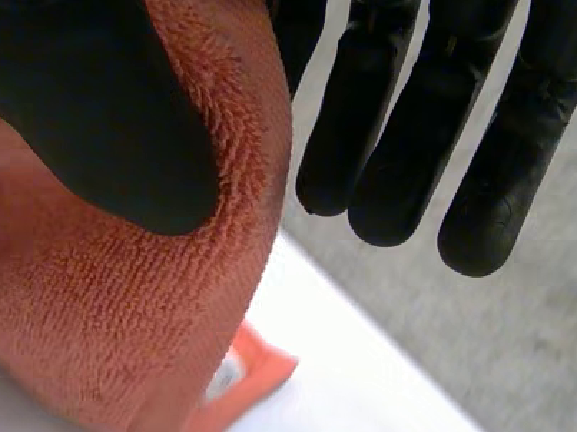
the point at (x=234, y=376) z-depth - 0.33 m
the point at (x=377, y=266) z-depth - 0.61 m
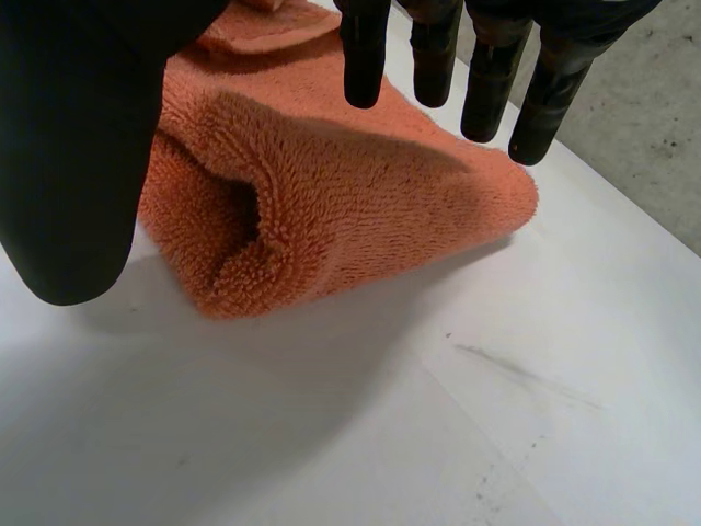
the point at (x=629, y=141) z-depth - 0.55 m
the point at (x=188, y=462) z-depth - 0.10 m
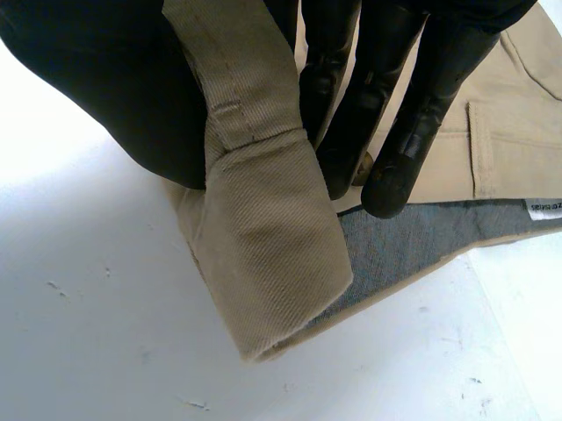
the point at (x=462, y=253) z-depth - 0.20 m
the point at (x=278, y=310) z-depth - 0.08 m
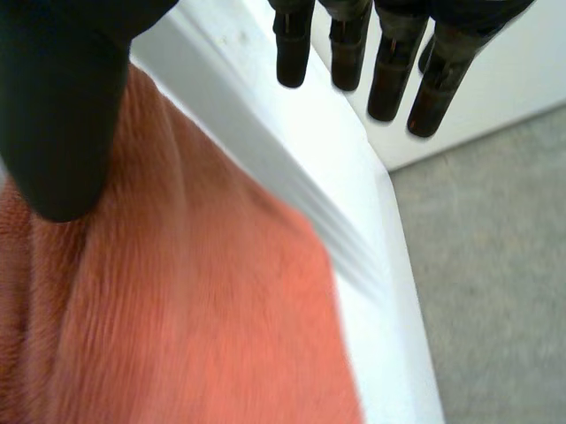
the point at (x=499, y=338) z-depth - 0.59 m
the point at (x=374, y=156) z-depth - 0.81 m
